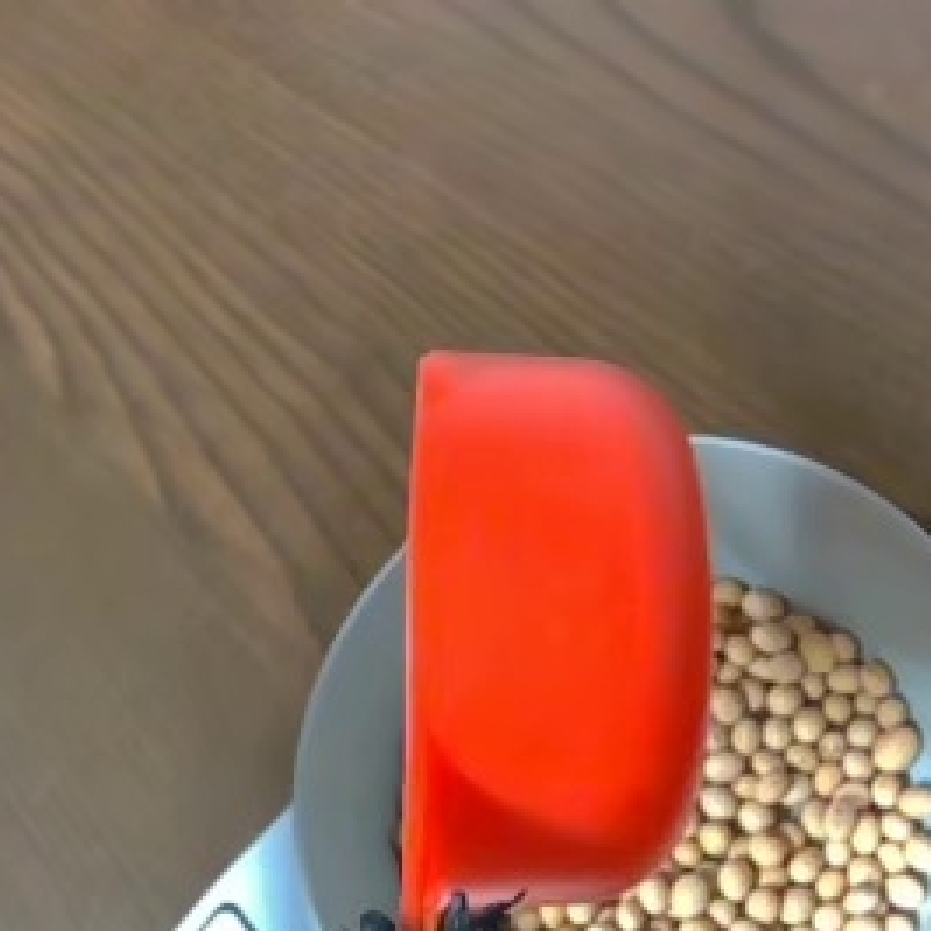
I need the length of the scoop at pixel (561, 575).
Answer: 5.6 cm
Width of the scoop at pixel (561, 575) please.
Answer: 2.9 cm
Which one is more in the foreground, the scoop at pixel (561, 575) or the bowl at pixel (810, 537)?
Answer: the scoop
